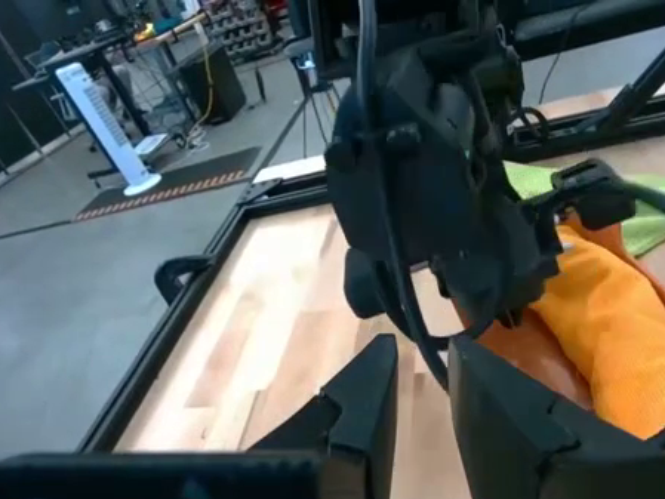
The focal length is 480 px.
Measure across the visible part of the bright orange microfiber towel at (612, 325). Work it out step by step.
Physical size ≈ 6.8 cm
Edge pixels: (569, 357), (655, 295)
Size in the image = √((655 − 569)² + (357 − 295)²) = 106 px
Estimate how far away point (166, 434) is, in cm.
42.4
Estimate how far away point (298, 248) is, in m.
0.613
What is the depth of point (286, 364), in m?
0.449
